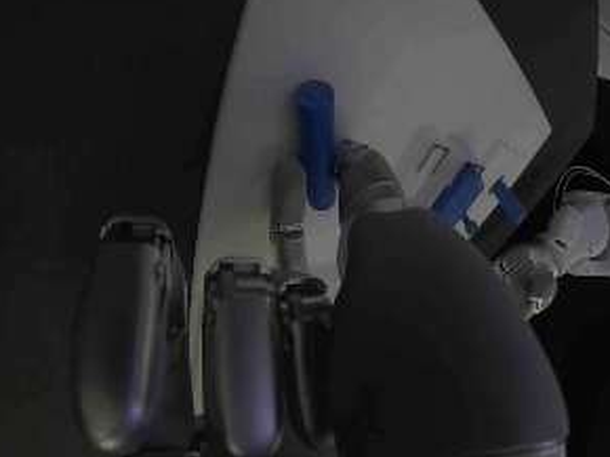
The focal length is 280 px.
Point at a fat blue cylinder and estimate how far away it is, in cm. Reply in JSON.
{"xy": [314, 102], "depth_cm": 10.0}
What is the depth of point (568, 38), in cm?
18.8
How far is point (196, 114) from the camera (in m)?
0.091
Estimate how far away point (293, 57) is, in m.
0.094
